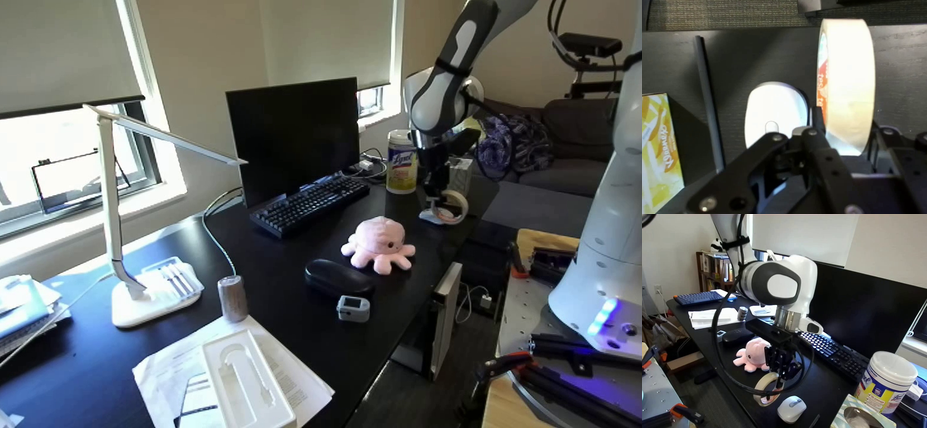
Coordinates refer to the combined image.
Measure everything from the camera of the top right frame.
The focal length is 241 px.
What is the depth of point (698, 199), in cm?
8.2
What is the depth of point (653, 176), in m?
0.232
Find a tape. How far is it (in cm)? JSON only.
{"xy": [850, 72], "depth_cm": 13.7}
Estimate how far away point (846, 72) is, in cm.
13.7
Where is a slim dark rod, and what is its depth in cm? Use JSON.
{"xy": [708, 102], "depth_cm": 26.0}
